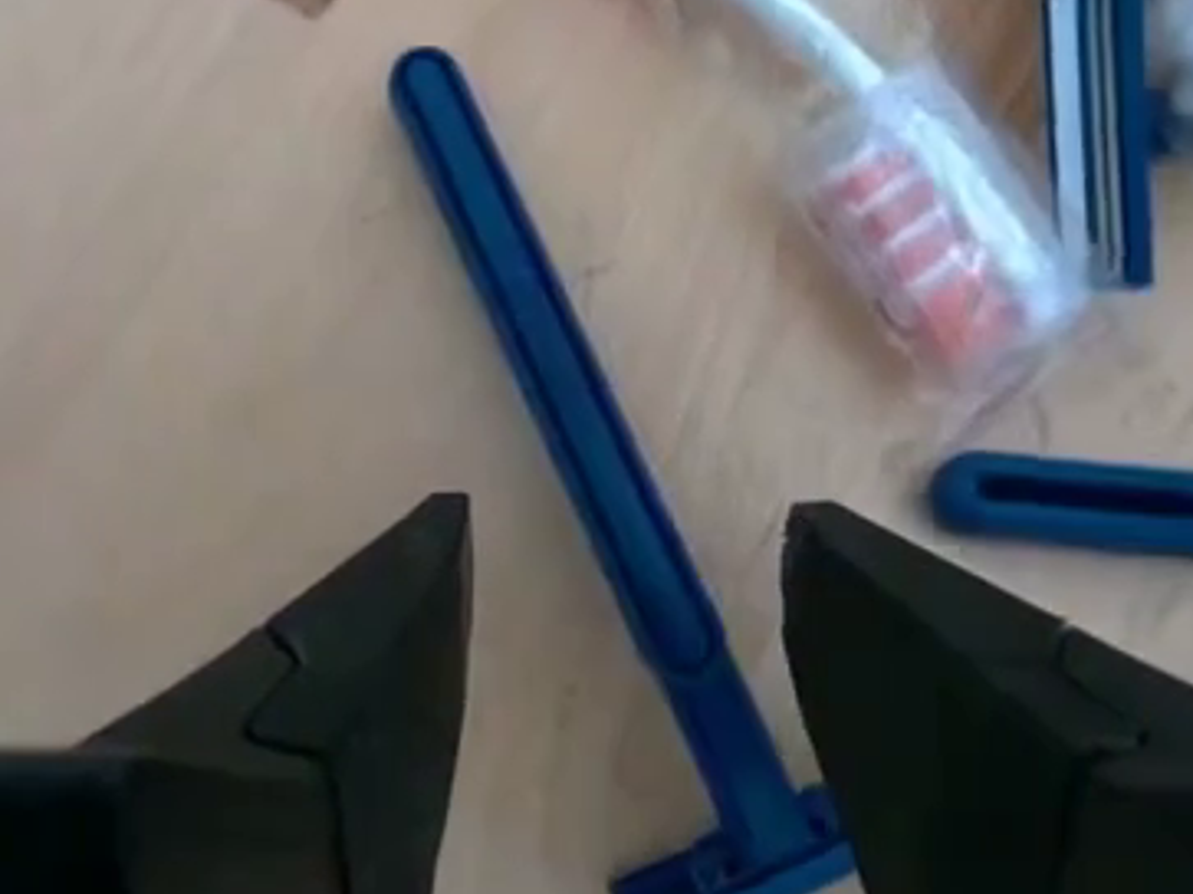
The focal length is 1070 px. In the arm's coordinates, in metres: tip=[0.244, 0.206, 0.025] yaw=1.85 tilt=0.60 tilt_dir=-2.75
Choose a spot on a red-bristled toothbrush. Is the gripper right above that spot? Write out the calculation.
Red-bristled toothbrush: at (777, 21)
Spot straight below the gripper: (619, 551)
Gap right in the picture ≈ 0.024 m
Gap up in the picture ≈ 0.073 m
Picture right, in the arm's axes = (cos(yaw), sin(yaw)) = (cos(1.85), sin(1.85)) = (-0.276, 0.961)
Picture up, in the arm's axes = (-sin(yaw), cos(yaw)) = (-0.961, -0.276)
Move = gap right × picture right + gap up × picture up = 0.024 × (-0.276, 0.961) + 0.073 × (-0.961, -0.276) = (-0.077, 0.003) m
Goal = tip + move = (0.244, 0.206) + (-0.077, 0.003) = (0.167, 0.209) m
Length of the move = √((-0.077)² + 0.003²) = 0.077 m
Lined up (within 0.02 m)? 0.077 ≥ 0.02, so no
